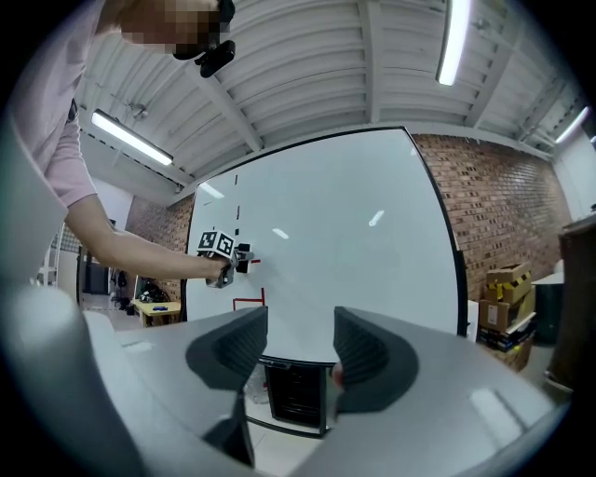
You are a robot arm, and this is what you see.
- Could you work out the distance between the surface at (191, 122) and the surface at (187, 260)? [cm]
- approximately 208.6 cm
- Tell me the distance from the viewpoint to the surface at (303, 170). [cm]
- approximately 55.2 cm
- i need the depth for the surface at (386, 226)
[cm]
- approximately 41.0 cm
